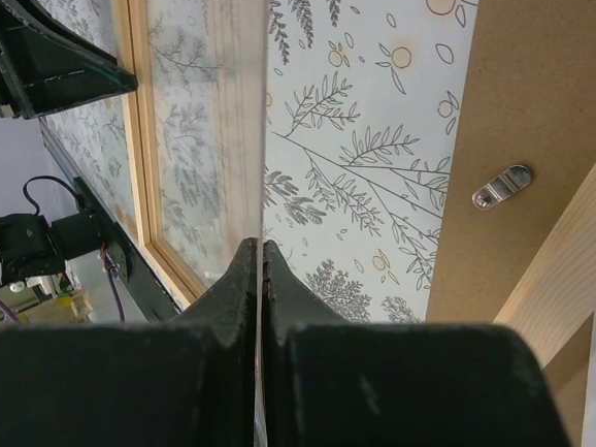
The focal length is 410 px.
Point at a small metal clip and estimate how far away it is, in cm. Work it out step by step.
Pixel: (517, 178)
Opposite edges: (475, 205), (529, 169)
Apparent span = √((529 − 475)² + (205 − 169)²) = 65 px
Actual span ≈ 2.3 cm
Distance from the camera = focal length × actual span ÷ apparent span = 410 × 2.3 ÷ 65 = 14.5 cm
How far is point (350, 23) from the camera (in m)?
0.169
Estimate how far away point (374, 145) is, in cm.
18.0
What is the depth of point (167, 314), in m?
0.505
